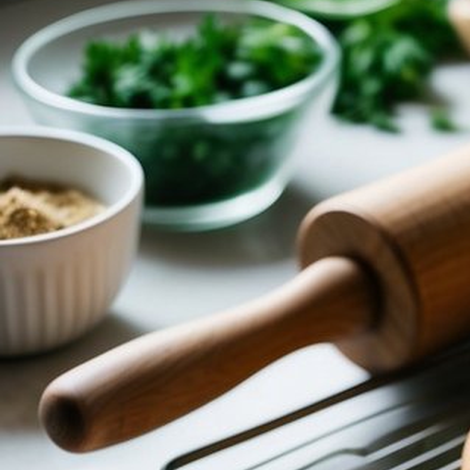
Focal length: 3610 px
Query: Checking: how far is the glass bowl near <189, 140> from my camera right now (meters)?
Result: Roughly 1.263 meters.
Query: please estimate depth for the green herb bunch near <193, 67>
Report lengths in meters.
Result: Roughly 1.288 meters.
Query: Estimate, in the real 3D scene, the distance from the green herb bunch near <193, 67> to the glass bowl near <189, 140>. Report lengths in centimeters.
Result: Roughly 3.7 centimeters.
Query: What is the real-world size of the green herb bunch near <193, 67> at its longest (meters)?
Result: Roughly 0.088 meters.
